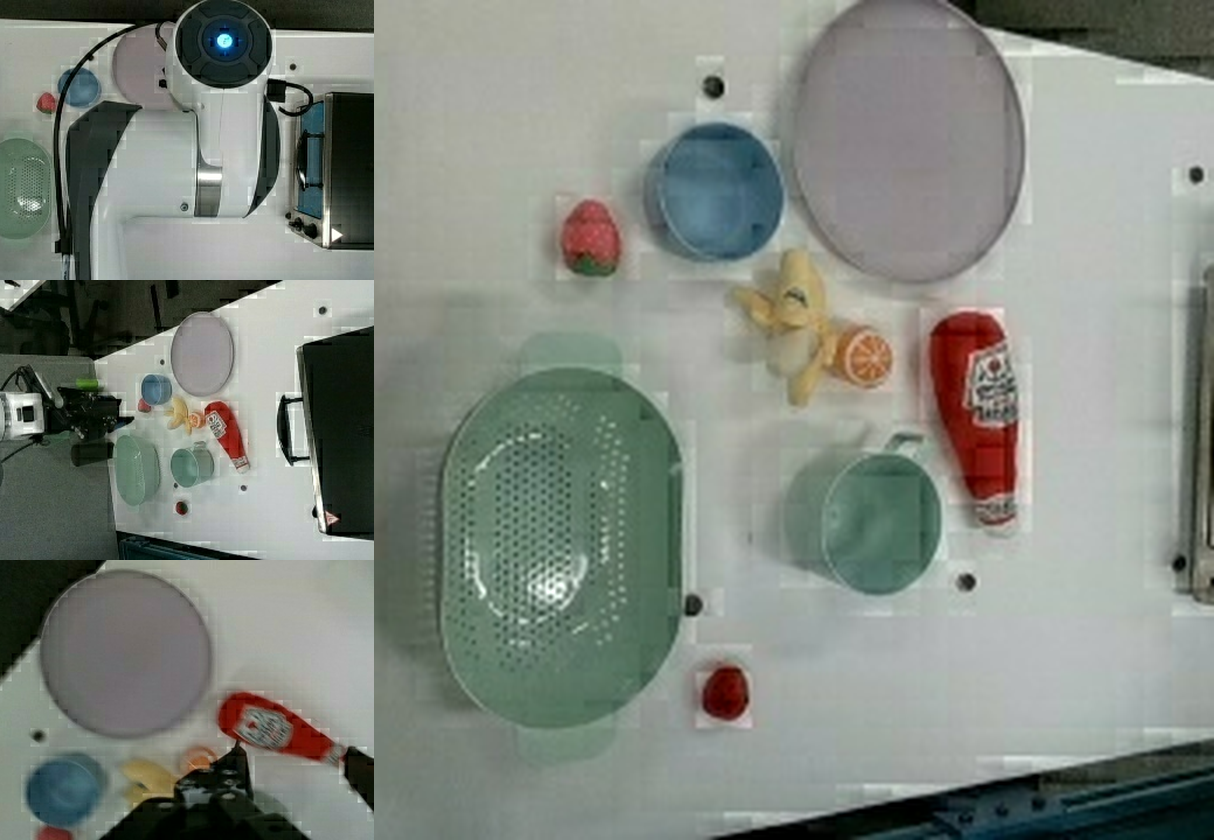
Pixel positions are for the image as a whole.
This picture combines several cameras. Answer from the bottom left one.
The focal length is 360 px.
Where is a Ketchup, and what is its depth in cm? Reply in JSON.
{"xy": [271, 729], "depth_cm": 51.0}
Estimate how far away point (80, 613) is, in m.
0.52
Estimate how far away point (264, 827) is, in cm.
8.5
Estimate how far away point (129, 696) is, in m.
0.53
